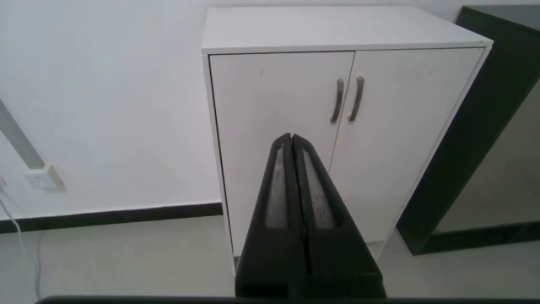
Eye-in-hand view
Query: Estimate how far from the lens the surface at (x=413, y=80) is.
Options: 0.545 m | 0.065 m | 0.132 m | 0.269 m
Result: 0.545 m
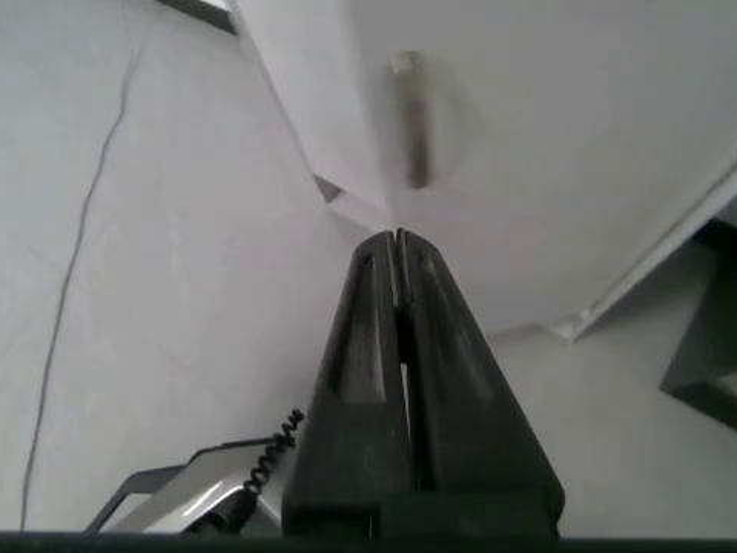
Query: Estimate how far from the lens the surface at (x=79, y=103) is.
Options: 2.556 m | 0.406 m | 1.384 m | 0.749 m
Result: 1.384 m
